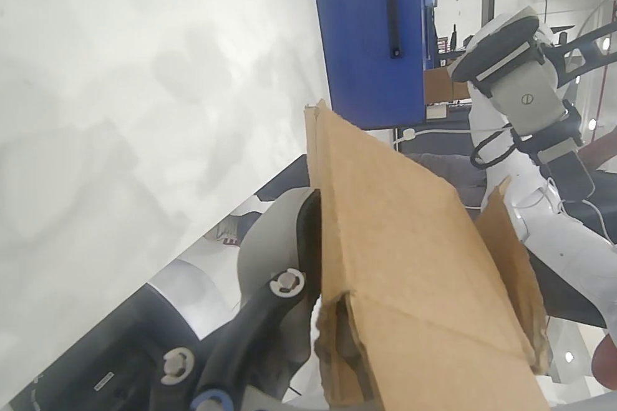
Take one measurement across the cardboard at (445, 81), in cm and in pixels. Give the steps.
True size ≈ 8.5 cm
Endpoints: (443, 66), (448, 102)
Size in pixels = √((448 − 443)² + (102 − 66)²) = 36 px
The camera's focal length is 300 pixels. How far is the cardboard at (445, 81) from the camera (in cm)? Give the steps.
Distance = focal length × true size ÷ size in pixels = 300 × 8.5 ÷ 36 = 70.8 cm
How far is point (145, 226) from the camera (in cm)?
23.7
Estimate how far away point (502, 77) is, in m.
0.234
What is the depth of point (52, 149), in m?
0.175
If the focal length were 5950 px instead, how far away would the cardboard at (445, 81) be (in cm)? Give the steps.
Distance = focal length × true size ÷ size in pixels = 5950 × 8.5 ÷ 36 = 1404.9 cm
